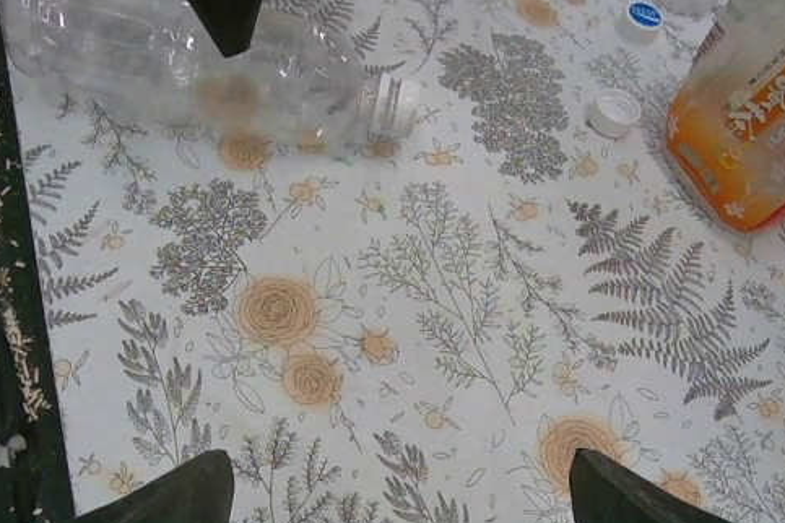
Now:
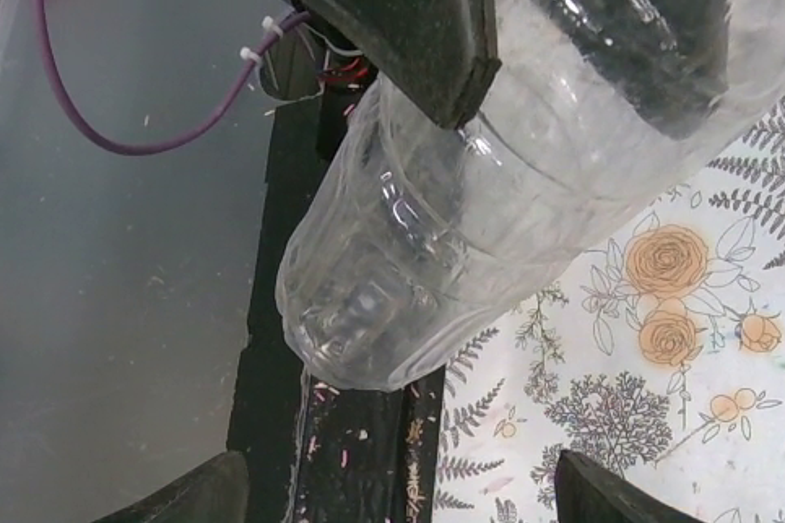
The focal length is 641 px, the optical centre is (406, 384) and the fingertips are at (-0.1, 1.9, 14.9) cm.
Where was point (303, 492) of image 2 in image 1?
out of view
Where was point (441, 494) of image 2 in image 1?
[54, 314]
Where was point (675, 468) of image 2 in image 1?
[276, 240]
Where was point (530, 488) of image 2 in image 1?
[152, 284]
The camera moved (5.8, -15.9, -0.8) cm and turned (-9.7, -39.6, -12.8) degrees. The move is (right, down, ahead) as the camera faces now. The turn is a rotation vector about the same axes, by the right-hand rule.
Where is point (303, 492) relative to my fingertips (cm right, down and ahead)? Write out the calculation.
Match in image 1: out of view, so can't triangulate
Estimated depth ≈ 37.5 cm
Right of the camera = (x - centre x) · depth / focal length = (303 - 406) · 37.5 / 641 = -6.0 cm
Down from the camera = (y - centre y) · depth / focal length = (492 - 384) · 37.5 / 641 = 6.3 cm
Offset = (right, down, depth) - fingertips = (-6.0, 6.3, 37.5) - (-0.1, 1.9, 14.9) = (-5.9, 4.4, 22.6) cm
Would the fingertips close on that exact spot? no
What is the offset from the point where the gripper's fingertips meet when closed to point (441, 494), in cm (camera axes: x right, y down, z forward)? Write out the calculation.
Match in image 1: (54, 314)
Lens distortion: small
Corrected for the turn = (54, 314) rotated by (9.7, 39.6, 12.8) degrees = (557, 187)
Disparity in y = 187 - 494 = -307 px
Pixels from centre = 187 - 384 = -197 px
Depth = (focal length · move down - pixels from centre · move ahead) / disparity = (641 · (-15.9) - (-197) · (-0.8)) / (-307) = (-10191.9 - 157.6) / (-307) = -10349.5 / (-307) = 33.7 cm
Right of the camera = (x - centre x) · depth / focal length = (441 - 406) · 33.7 / 641 = 1.8 cm
Down from the camera = (y - centre y) · depth / focal length = (494 - 384) · 33.7 / 641 = 5.8 cm
Offset = (right, down, depth) - fingertips = (1.8, 5.8, 33.7) - (-0.1, 1.9, 14.9) = (1.9, 3.9, 18.8) cm
Would the fingertips close on that exact spot? no
